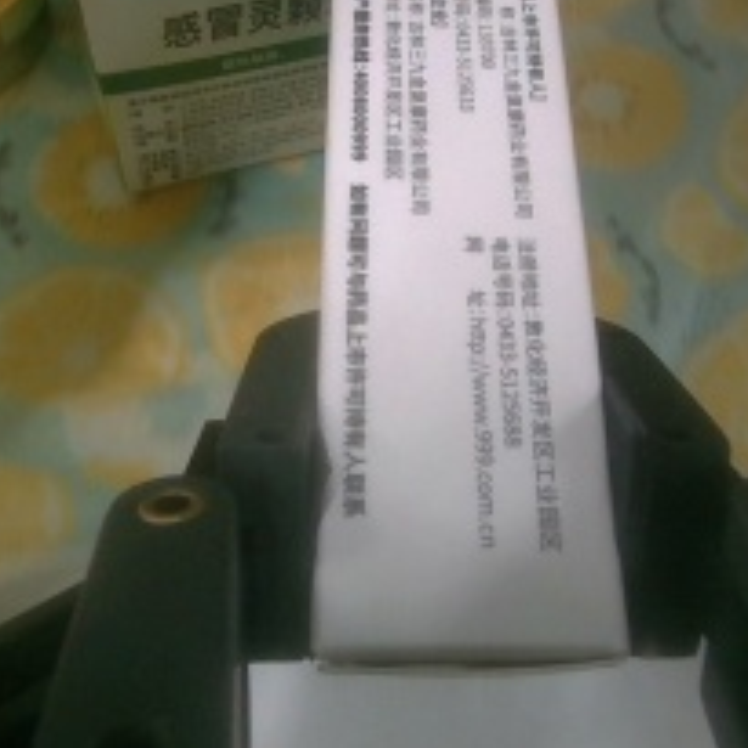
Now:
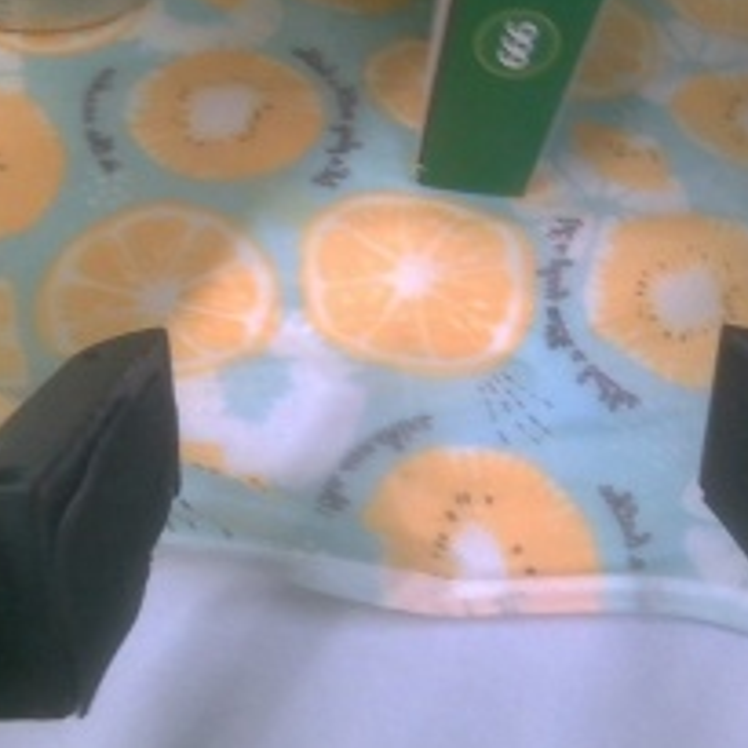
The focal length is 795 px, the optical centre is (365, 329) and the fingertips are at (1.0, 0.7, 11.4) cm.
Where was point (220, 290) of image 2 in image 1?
[135, 340]
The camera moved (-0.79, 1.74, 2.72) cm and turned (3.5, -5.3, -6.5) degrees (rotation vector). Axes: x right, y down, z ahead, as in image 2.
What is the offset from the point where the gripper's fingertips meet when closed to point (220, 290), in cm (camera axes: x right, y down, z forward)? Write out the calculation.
Same point in image 1: (135, 340)
Lens distortion: small
Corrected for the turn = (135, 340) rotated by (-3.5, 5.3, 6.5) degrees = (210, 366)
Parallax in y = 366 − 290 = 76 px
Pixels from centre = 366 − 329 = 37 px
Depth = (focal length × move down − pixels from centre × move ahead) / parallax = (795 × 1.74 − 37 × 2.72) / 76 = (1383.3 − 100.64) / 76 = 1282.66 / 76 = 16.9 cm
Right of the camera = (x − centre x) × depth / focal length = (220 − 365) × 16.9 / 795 = -3.1 cm
Down from the camera = (y − centre y) × depth / focal length = (290 − 329) × 16.9 / 795 = -0.8 cm
From the fingertips = (right, down, depth) − fingertips = (-3.1, -0.8, 16.9) − (1.0, 0.7, 11.4) = (-4.1, -1.5, 5.5) cm
Between the fingers? no
